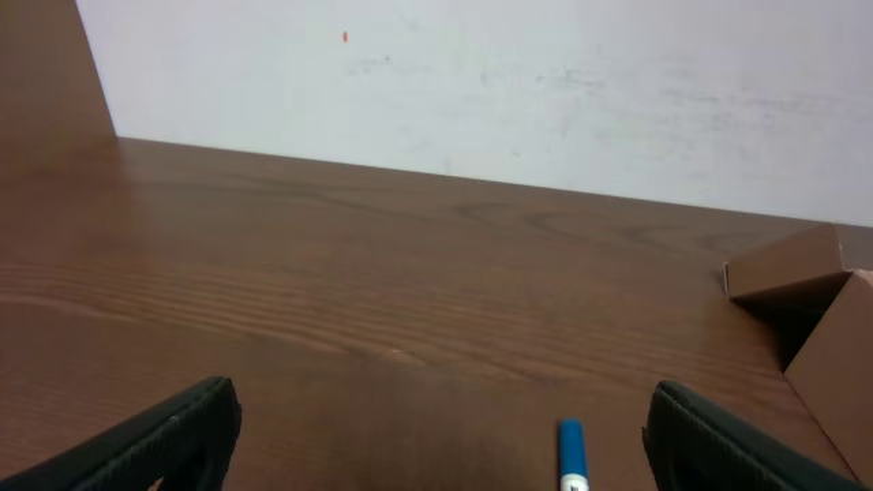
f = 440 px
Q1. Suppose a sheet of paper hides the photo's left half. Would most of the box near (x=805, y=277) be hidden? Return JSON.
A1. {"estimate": "no"}

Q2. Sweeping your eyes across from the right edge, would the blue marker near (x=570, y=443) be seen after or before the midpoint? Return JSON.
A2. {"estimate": "before"}

